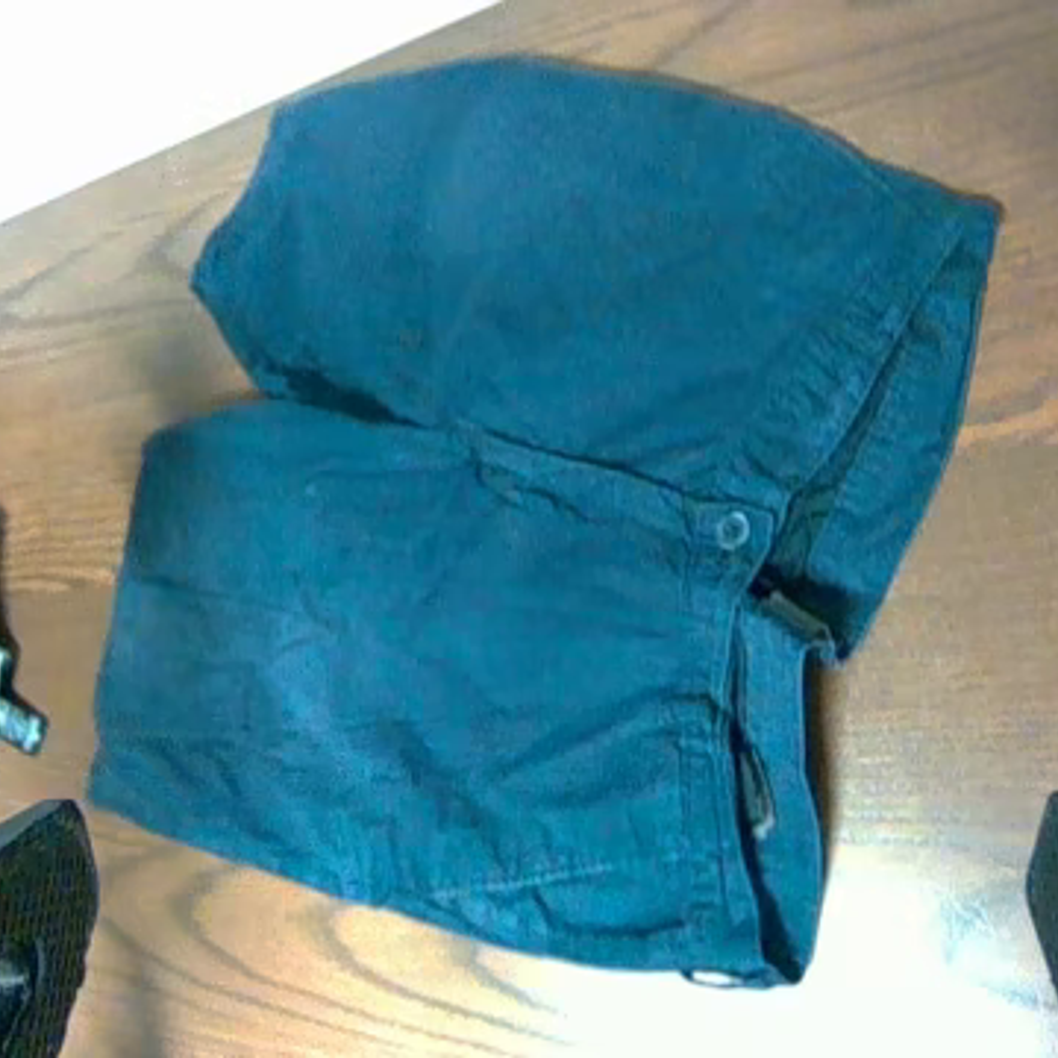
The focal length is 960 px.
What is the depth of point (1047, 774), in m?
0.393
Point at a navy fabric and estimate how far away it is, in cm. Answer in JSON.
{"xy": [595, 307], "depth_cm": 53.1}
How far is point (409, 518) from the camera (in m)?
0.568
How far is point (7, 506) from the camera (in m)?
0.762
